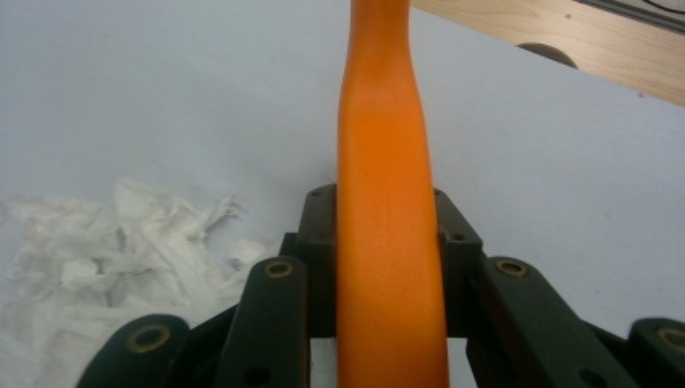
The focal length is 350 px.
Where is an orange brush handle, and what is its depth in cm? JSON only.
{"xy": [391, 307], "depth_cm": 7.2}
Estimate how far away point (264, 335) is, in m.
0.05
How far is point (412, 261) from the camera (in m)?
0.08
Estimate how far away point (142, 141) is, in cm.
17.9
